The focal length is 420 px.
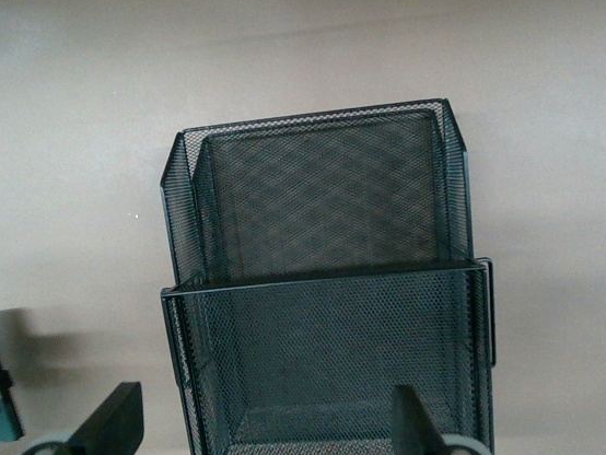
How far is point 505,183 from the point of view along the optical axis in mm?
443

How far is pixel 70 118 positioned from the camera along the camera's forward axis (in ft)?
1.558

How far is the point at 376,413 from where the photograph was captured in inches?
18.61

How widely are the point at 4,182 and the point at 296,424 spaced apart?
44.2 cm

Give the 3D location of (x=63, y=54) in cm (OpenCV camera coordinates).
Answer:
(-26.4, -19.1, 46.7)

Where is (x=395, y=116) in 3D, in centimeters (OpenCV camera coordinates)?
(9.6, -11.5, 44.3)

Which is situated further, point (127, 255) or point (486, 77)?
point (127, 255)

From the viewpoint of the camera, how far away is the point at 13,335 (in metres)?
0.516

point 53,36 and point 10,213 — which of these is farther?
point 10,213

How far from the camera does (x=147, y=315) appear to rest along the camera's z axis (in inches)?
19.58

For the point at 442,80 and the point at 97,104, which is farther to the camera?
the point at 97,104

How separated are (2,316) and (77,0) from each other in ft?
1.255

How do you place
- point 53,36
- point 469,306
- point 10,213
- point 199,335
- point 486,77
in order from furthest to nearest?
point 10,213
point 53,36
point 486,77
point 199,335
point 469,306

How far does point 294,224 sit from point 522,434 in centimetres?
35.3

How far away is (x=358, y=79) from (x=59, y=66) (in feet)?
1.080

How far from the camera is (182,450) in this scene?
1.689ft

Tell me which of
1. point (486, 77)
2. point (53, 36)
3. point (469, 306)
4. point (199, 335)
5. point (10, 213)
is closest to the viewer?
point (469, 306)

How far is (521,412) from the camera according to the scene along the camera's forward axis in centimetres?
47.1

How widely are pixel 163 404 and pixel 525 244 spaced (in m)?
0.458

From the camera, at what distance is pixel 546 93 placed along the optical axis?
42.9 centimetres

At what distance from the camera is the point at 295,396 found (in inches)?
19.04

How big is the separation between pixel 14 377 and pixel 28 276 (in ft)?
0.450

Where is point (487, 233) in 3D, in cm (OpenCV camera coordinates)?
(19.6, 0.7, 45.1)
